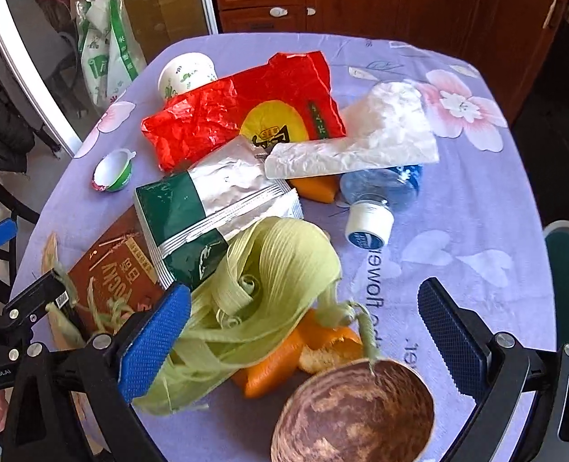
### Let me know whether the coconut shell near (x=353, y=425) is farther from the camera than 6 cm. Return a boolean.
true

### Let me know whether pixel (x=193, y=87) is farther from the camera than 20 cm. Return a boolean.
true

### Let me know whether pixel (x=350, y=0) is farther from the camera than 40 cm. Return a boolean.
true

### Let me know whether pixel (x=274, y=57) is farther from the camera than 50 cm. Return a boolean.
false

### Let me know whether pixel (x=144, y=15) is farther from the camera than 170 cm. Return a boolean.
false

### Let me know whether pixel (x=345, y=54) is farther from the camera than 72 cm. Return a boolean.
false

